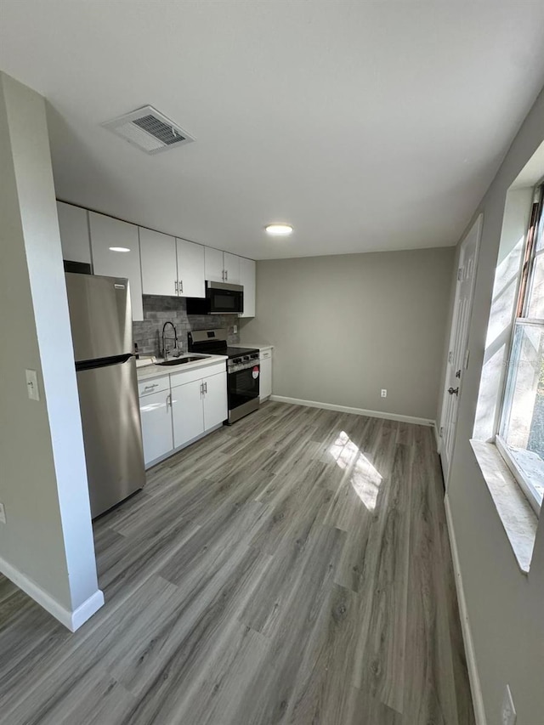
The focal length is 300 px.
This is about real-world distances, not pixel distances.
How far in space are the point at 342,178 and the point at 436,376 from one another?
3.01m

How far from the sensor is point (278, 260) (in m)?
4.67

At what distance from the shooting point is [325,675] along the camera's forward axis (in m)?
1.28

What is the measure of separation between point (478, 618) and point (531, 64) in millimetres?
2108

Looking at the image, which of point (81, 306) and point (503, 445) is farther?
point (81, 306)

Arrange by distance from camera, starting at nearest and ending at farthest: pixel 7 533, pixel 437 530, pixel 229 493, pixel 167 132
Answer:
pixel 167 132 < pixel 7 533 < pixel 437 530 < pixel 229 493

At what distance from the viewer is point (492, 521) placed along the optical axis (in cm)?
123

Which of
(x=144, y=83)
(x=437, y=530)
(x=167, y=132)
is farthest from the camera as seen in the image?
(x=437, y=530)

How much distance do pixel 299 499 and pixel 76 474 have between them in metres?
1.69

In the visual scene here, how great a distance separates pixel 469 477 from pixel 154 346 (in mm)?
3243

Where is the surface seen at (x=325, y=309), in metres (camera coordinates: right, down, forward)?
(0.80, -0.79, 4.46)

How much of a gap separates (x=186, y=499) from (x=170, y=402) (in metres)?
0.94

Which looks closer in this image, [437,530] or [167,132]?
[167,132]

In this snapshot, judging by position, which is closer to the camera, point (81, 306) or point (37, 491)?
point (37, 491)

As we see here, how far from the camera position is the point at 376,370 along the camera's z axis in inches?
167

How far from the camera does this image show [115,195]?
6.95ft

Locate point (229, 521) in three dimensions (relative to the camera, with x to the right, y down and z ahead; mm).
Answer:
(-313, 1182, 2199)

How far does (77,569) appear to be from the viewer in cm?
145

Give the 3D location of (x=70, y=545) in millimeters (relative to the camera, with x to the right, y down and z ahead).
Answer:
(-961, 870, 1408)

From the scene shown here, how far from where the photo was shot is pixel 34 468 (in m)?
1.41

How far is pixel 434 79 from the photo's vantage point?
1.05 m

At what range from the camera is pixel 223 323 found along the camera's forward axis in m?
4.71

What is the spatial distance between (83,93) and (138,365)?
93.6 inches
